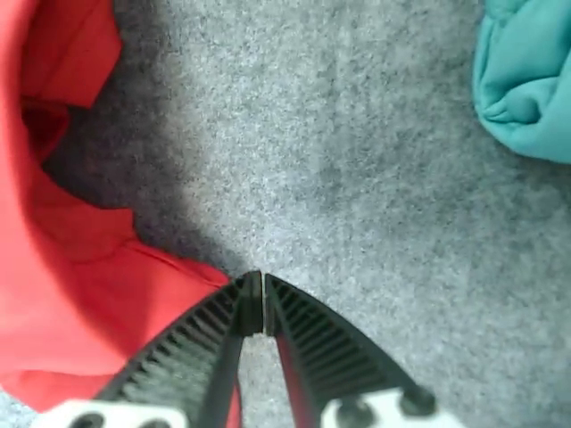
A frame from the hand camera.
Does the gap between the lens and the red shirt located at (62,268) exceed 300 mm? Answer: Nope.
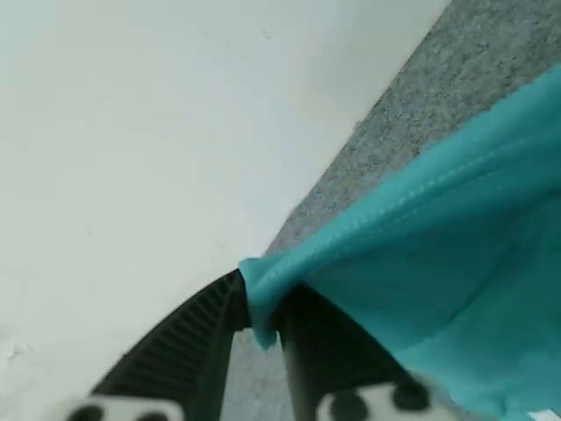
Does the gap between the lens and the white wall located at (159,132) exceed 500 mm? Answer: Nope.
